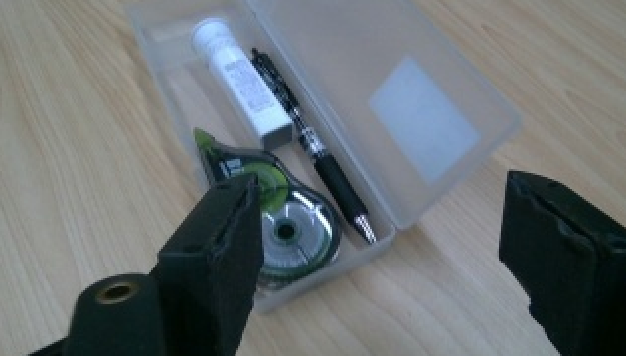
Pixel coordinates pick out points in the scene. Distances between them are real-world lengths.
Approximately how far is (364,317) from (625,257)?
14.2 cm

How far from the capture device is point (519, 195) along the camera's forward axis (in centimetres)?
8.8

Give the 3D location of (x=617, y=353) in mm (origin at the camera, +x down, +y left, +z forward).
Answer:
(30, -51, 69)

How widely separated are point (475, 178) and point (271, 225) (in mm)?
115

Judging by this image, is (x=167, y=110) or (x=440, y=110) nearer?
(x=440, y=110)

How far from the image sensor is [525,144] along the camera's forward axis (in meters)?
0.24

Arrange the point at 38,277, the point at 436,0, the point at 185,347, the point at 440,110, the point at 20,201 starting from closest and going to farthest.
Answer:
the point at 185,347
the point at 440,110
the point at 38,277
the point at 20,201
the point at 436,0

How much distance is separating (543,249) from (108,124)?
0.781ft

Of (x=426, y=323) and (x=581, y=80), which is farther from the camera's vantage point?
(x=581, y=80)

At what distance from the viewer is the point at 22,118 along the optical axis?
0.832 feet

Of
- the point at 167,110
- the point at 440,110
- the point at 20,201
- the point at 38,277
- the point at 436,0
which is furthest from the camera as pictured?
the point at 436,0

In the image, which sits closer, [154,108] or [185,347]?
[185,347]

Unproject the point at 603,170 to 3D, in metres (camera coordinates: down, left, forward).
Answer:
(-0.005, -0.166, 0.234)

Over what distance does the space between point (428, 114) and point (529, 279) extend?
11.5cm

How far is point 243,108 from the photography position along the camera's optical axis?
23.2 cm

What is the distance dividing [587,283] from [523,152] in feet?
0.63

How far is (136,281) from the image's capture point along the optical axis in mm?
71

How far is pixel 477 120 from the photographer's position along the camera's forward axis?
0.17 metres

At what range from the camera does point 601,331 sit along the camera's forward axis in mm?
68

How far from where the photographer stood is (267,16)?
10.54 inches

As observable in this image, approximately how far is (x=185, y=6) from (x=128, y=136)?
0.10 m

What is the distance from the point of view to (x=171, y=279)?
2.81 inches

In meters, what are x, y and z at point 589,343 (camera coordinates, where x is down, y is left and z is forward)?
(0.028, -0.046, 0.069)
